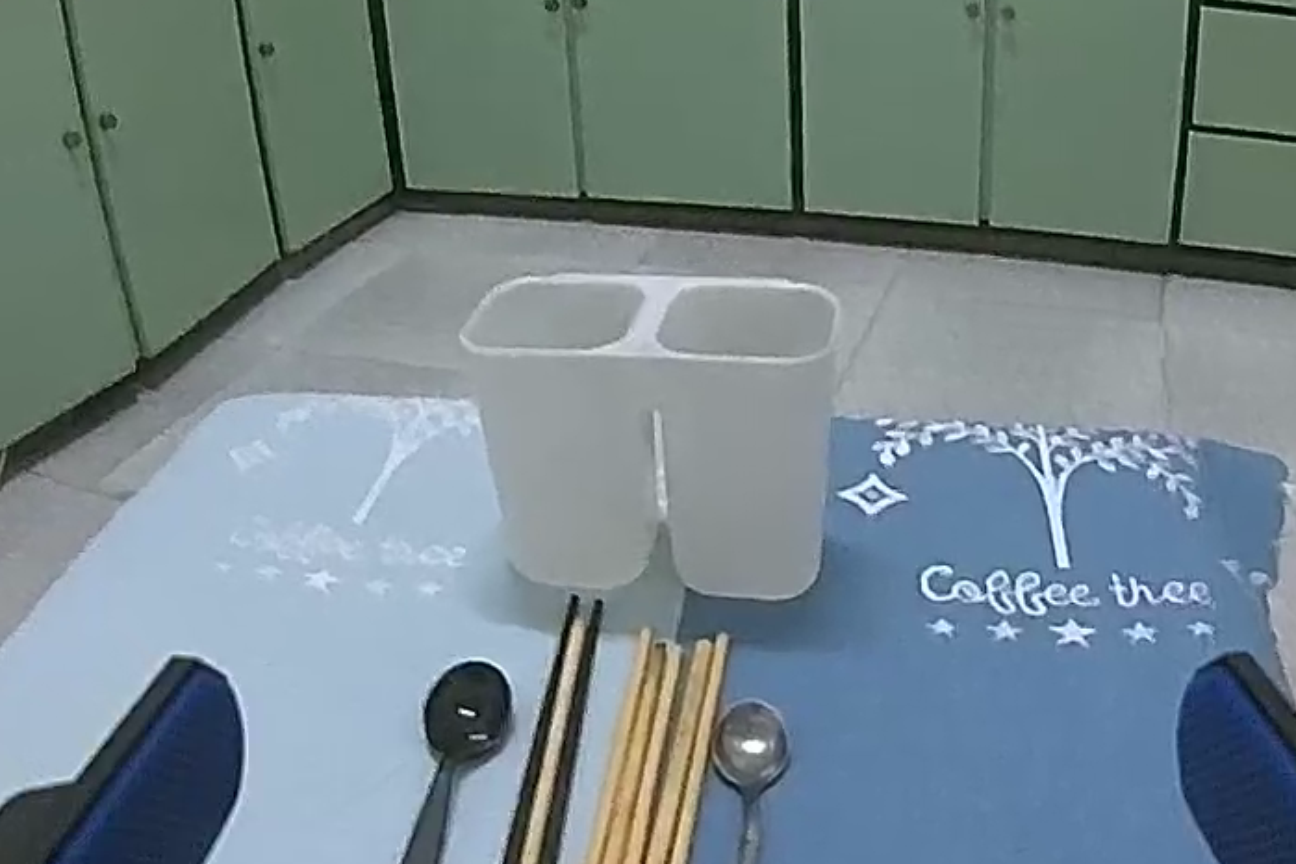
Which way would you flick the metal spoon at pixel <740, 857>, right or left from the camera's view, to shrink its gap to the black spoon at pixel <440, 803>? Left.
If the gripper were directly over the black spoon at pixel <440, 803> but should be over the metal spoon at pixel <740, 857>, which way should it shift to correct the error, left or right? Right.
